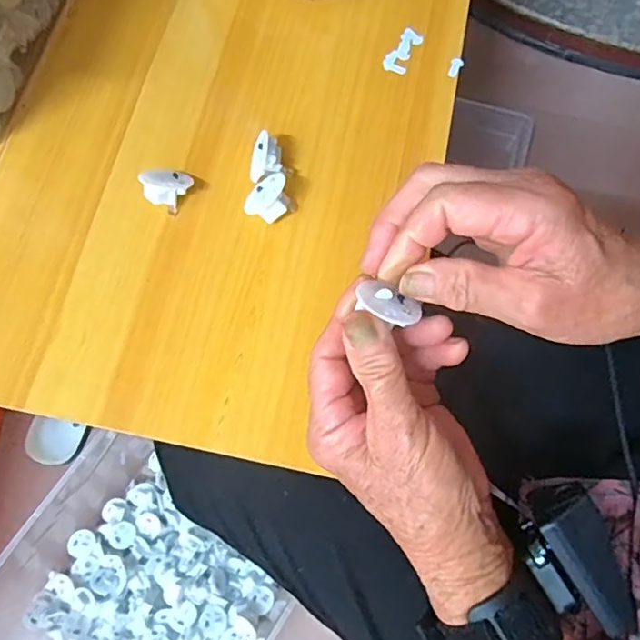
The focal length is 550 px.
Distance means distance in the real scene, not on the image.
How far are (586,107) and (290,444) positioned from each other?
964mm

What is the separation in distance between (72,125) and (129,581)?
23.06 inches

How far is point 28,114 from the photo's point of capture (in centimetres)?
39.4

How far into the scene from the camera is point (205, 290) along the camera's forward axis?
34.6cm

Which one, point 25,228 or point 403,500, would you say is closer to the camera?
point 403,500

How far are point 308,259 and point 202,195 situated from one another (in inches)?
3.38

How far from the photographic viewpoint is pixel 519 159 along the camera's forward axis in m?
0.979

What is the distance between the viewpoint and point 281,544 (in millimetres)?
352

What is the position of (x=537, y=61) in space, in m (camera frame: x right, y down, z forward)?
(0.418, -0.496, 1.037)

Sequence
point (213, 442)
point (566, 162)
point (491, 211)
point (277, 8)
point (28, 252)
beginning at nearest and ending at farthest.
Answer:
point (491, 211) → point (213, 442) → point (28, 252) → point (277, 8) → point (566, 162)

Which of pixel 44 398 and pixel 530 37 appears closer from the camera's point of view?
pixel 44 398

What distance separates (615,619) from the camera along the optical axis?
26.9 centimetres

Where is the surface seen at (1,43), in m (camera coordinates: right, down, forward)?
(-0.215, -0.187, 0.373)

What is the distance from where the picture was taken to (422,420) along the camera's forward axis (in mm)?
250

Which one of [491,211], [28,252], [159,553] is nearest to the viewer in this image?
[491,211]

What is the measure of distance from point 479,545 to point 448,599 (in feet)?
0.092

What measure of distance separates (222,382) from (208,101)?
207mm

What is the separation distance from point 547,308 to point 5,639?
2.472 ft

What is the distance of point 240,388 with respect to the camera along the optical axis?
1.078 ft

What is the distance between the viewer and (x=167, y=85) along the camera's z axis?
0.403 m

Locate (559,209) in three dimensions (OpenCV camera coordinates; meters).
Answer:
(0.096, -0.044, 0.218)

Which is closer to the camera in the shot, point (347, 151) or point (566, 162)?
point (347, 151)

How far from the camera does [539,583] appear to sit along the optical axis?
0.269 metres
